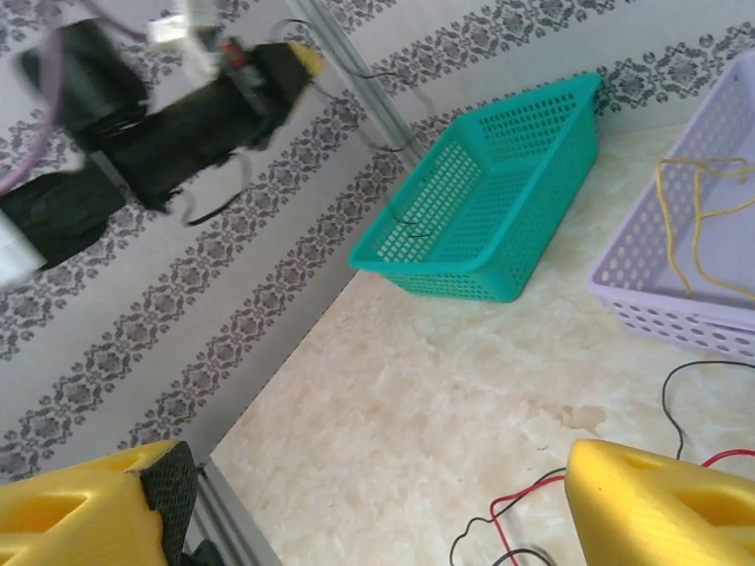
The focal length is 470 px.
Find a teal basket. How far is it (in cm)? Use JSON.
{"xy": [465, 232], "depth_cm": 71.9}
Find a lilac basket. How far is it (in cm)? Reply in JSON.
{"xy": [632, 280], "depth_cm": 43.0}
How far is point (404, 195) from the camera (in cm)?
71.9
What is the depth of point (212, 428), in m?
0.81
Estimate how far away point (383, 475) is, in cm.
49.8
